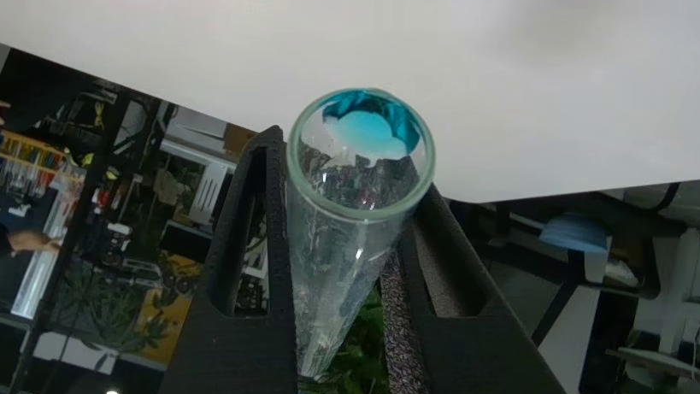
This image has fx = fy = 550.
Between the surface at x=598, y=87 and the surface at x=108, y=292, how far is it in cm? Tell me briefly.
Just about 345.3cm.
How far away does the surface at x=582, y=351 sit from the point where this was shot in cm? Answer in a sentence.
The surface at x=582, y=351 sits about 293.1cm away.
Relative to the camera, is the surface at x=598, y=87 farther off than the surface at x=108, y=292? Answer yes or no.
No.
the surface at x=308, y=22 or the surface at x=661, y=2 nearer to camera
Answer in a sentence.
That would be the surface at x=661, y=2.
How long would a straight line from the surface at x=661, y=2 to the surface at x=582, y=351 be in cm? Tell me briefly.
approx 307.9cm
